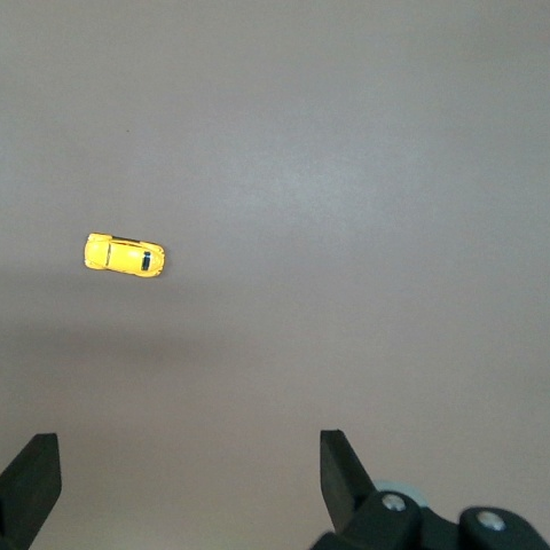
<question>the car, width
Measure in centimetres.</question>
<answer>approx. 4.2 cm</answer>
<question>What's the real length of the car, longest dimension (centimetres)?</question>
<answer>approx. 10.5 cm</answer>
